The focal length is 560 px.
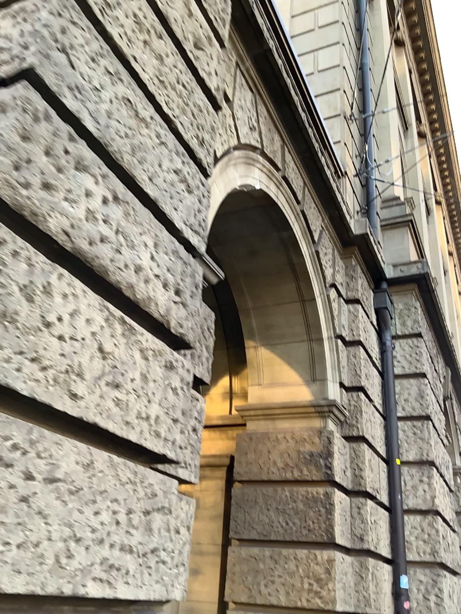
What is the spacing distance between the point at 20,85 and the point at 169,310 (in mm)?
1045

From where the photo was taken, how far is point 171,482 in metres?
2.38

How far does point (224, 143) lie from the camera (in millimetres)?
3706

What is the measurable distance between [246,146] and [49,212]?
268 centimetres

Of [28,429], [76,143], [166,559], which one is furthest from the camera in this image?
[166,559]

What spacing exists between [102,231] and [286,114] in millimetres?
3304

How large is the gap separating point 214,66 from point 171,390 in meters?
2.05

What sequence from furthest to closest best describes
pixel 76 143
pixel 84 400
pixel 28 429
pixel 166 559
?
pixel 166 559, pixel 76 143, pixel 84 400, pixel 28 429

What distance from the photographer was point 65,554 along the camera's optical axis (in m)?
1.69

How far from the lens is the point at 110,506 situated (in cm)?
191

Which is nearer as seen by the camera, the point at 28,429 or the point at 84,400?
the point at 28,429

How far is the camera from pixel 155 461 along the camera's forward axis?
94.0 inches

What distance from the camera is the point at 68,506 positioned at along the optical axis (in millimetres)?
1729

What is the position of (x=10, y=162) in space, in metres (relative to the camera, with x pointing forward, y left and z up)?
(1.71, 0.67, 0.44)

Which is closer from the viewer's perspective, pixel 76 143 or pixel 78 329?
pixel 78 329

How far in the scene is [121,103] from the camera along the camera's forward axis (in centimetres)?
230

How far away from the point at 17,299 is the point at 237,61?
326 centimetres

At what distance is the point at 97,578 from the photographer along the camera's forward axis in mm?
1806

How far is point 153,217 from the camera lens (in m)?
2.43

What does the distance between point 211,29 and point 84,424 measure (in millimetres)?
2601

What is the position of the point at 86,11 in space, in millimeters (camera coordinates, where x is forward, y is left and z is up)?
(2193, 564, 1162)

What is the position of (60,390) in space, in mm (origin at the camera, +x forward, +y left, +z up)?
(1773, 534, -261)

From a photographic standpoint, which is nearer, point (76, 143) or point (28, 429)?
point (28, 429)
